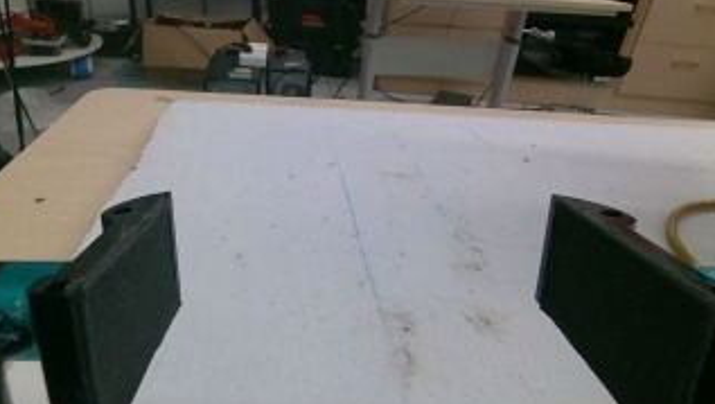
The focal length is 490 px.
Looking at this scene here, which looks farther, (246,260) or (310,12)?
(310,12)

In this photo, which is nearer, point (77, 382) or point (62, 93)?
point (77, 382)

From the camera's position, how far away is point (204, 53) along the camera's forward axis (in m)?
2.460

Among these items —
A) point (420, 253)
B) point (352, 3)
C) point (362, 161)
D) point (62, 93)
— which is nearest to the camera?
point (420, 253)

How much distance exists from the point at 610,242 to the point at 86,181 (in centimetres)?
32.6

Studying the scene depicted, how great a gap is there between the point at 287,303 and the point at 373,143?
194 mm

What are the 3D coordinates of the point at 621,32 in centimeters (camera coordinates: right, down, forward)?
(139.5, -90.3, 273.0)

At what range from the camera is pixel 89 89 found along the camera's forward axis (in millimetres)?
2363

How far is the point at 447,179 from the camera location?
33.7 centimetres

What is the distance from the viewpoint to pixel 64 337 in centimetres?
6.3

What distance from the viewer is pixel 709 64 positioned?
2.830m

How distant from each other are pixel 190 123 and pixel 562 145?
0.303 meters

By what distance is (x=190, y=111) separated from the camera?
0.395m

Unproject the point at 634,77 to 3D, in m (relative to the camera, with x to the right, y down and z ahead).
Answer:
(1.521, -0.687, 2.841)

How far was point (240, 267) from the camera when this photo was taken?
228mm

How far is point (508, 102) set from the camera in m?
2.856

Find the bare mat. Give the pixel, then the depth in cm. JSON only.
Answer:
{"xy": [364, 267], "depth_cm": 24.0}

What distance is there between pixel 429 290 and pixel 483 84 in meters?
2.714
